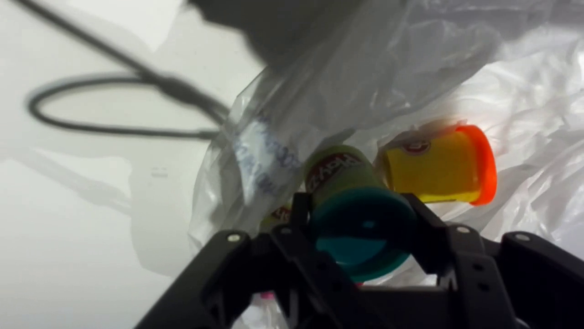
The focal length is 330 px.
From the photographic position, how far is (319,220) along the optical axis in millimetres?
139

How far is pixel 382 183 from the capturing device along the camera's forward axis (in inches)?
5.85

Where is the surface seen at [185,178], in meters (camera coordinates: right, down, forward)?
(-0.075, 0.008, 0.227)

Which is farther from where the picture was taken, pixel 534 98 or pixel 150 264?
pixel 150 264

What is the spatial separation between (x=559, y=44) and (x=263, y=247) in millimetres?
203

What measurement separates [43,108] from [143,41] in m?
0.070

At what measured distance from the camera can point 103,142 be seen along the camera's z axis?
201 mm

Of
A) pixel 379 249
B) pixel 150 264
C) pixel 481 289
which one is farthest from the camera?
pixel 150 264

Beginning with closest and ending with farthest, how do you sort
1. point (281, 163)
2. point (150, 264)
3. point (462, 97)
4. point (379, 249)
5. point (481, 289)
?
point (481, 289), point (379, 249), point (281, 163), point (462, 97), point (150, 264)

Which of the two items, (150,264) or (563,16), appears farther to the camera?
(150,264)

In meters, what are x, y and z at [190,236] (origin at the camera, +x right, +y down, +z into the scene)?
(-0.078, 0.051, 0.248)

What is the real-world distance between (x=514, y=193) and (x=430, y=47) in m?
0.147

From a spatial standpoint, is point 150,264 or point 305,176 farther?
point 150,264

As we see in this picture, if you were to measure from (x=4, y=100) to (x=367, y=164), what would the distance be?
0.631 feet

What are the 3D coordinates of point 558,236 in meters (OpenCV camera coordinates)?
(0.252, 0.066, 0.321)

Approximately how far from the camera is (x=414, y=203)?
152 mm

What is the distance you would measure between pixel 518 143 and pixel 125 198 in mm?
274

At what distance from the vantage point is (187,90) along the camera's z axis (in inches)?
7.36

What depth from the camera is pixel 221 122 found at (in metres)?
0.202

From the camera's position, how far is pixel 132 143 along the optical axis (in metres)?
0.204

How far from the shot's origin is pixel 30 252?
0.252 meters

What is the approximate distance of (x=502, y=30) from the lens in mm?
182

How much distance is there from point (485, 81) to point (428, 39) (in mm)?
50
